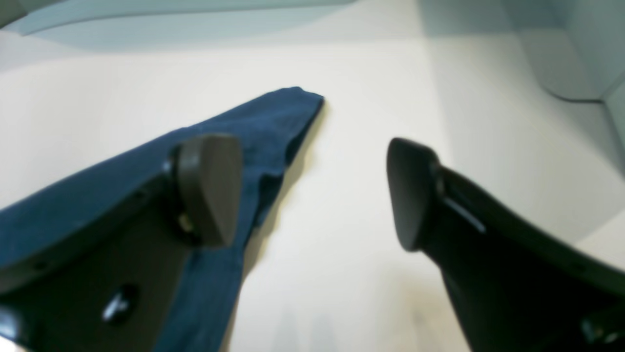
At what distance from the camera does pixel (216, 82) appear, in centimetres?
31.4

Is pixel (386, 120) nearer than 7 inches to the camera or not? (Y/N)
N

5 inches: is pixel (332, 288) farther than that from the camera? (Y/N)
Y

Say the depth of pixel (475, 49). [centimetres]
31.8

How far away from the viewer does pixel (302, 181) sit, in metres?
0.258

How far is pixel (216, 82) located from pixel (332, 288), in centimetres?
25.7

